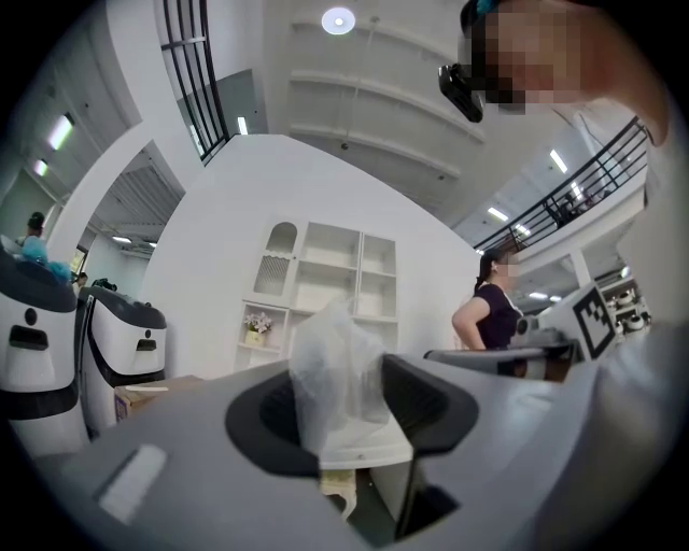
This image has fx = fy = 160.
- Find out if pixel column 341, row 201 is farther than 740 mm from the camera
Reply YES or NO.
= YES.
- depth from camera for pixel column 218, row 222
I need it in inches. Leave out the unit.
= 48.9
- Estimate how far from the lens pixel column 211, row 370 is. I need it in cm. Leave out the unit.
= 85.2
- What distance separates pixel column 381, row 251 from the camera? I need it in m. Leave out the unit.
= 1.356
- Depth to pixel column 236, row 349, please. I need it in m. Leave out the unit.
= 0.773
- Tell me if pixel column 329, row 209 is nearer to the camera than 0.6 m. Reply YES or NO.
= NO.
